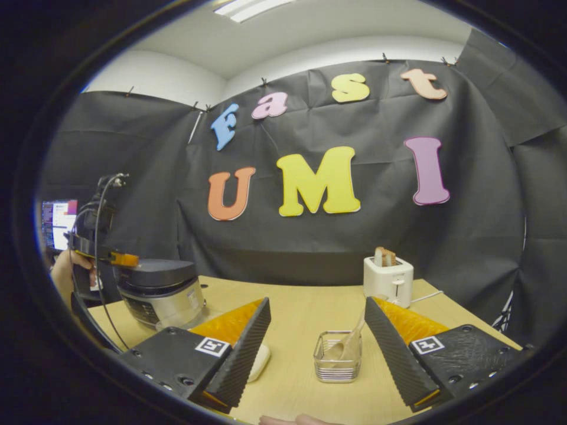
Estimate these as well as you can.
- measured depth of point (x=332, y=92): 31.5 inches
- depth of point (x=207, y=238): 41.5 inches
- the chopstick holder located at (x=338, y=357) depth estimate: 7.2 inches
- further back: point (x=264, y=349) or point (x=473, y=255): Point (x=473, y=255)
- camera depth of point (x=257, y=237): 35.4 inches
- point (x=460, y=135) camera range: 18.6 inches
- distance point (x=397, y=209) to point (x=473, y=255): 15.2 inches
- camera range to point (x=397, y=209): 24.2 inches
